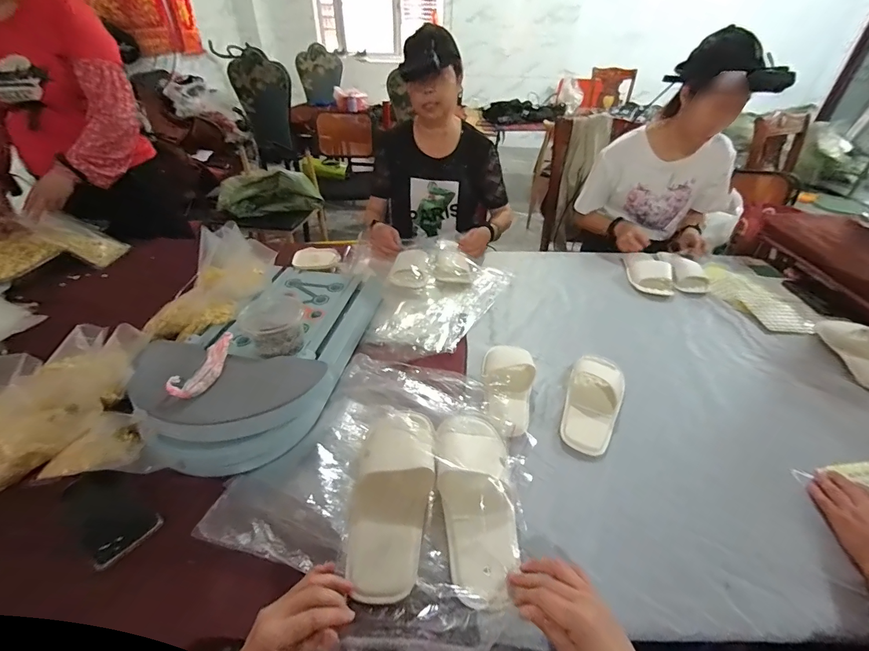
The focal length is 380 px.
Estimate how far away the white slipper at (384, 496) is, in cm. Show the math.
Edges: (408, 411), (370, 605)
Physical size across the view: about 27.1 cm
Apparent size = sqrt((408 - 370)^2 + (605 - 411)^2) = 198 px
Distance = focal length * physical size / apparent size = 380 * 27.1 / 198 = 52.0 cm
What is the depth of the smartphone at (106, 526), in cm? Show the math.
Edges: (78, 476), (132, 551)
Physical size across the view: about 13.3 cm
Apparent size = sqrt((132 - 78)^2 + (551 - 476)^2) = 92 px
Distance = focal length * physical size / apparent size = 380 * 13.3 / 92 = 54.9 cm
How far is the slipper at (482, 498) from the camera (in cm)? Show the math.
Edges: (464, 413), (492, 607)
Physical size across the view: about 27.9 cm
Apparent size = sqrt((492 - 464)^2 + (607 - 413)^2) = 196 px
Distance = focal length * physical size / apparent size = 380 * 27.9 / 196 = 54.1 cm
